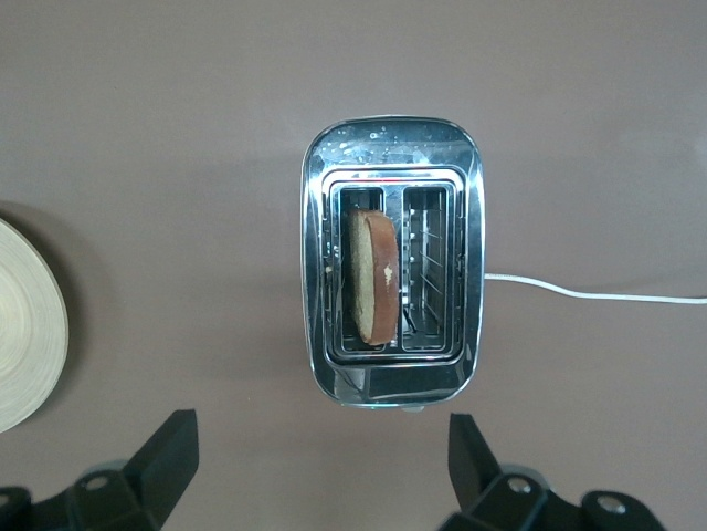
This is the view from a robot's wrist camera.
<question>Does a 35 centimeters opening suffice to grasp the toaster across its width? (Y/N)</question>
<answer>Y</answer>
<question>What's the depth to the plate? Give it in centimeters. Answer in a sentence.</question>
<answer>The plate sits 52.7 centimeters from the camera.</answer>
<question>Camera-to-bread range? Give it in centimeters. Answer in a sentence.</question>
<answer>In this image, the depth of the bread is roughly 31.4 centimeters.</answer>
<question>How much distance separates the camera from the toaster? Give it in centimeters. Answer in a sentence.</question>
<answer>The toaster has a depth from the camera of 34.5 centimeters.</answer>
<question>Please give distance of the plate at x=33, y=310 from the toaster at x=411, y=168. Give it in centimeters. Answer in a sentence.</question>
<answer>Taking depth into account, the plate at x=33, y=310 and the toaster at x=411, y=168 are 50.0 centimeters apart.</answer>
